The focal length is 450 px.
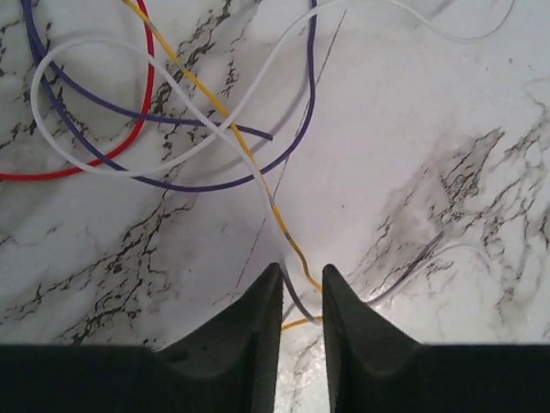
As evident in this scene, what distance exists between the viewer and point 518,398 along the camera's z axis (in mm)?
30

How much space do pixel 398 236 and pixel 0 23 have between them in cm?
15.5

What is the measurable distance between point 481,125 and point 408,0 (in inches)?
2.38

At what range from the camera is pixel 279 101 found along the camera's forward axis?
0.543 feet

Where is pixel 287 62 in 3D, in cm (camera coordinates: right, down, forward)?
(0.5, -5.3, 16.6)

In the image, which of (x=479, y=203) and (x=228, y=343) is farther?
(x=479, y=203)

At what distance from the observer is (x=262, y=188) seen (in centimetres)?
16.5

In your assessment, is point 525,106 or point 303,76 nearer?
point 303,76

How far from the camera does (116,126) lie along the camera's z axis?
152 millimetres

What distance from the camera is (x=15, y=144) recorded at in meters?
0.145

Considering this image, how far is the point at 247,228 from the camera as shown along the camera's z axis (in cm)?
16.4

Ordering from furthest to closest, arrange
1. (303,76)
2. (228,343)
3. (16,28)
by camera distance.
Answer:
(303,76) > (16,28) > (228,343)

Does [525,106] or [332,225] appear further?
[525,106]

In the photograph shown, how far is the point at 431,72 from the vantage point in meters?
0.181

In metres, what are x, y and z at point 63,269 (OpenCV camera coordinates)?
(-0.069, 0.021, 0.150)

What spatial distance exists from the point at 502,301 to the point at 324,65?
0.131 metres

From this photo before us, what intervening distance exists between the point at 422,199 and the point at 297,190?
0.054 m

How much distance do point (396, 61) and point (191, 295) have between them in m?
0.120

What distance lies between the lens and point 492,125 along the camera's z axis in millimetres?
190

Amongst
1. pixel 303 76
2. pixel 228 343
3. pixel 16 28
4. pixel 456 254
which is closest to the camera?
pixel 228 343

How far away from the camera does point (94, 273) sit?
0.499ft

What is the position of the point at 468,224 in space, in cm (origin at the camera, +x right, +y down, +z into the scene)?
(8.4, 0.8, 18.9)

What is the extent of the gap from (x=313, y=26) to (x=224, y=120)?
0.049 m
